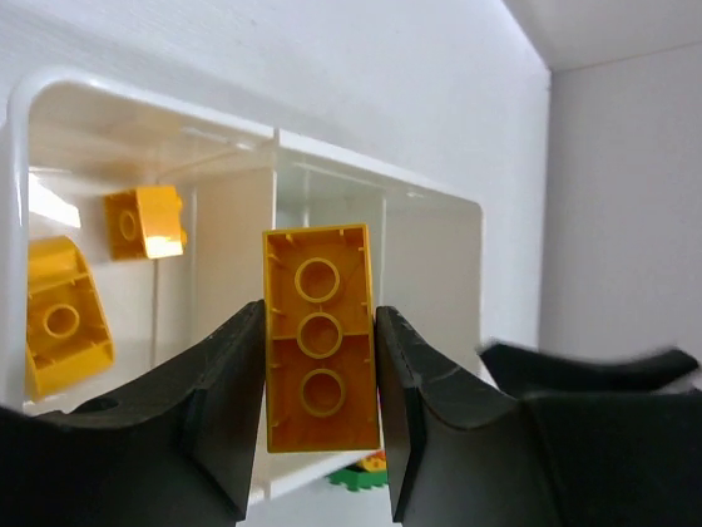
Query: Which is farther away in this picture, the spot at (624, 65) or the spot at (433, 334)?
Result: The spot at (624, 65).
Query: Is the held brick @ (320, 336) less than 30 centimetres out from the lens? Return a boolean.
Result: True
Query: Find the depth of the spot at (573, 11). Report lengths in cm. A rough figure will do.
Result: 65 centimetres.
